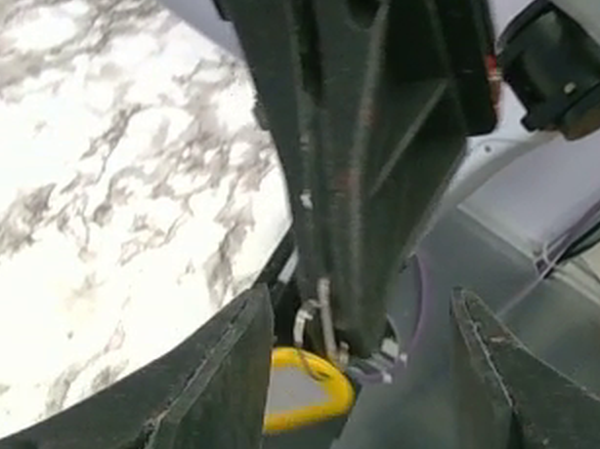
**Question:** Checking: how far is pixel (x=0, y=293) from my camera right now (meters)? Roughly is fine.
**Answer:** about 0.67 m

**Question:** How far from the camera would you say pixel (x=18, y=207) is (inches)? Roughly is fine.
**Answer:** about 28 in

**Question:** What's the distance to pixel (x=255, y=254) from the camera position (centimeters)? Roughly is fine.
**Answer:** about 80 cm

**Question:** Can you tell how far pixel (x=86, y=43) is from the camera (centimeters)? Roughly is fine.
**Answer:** about 86 cm

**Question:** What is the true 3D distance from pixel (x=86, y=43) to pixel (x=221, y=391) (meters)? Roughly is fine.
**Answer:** about 0.82 m

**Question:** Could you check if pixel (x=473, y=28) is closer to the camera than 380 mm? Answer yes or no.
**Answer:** yes

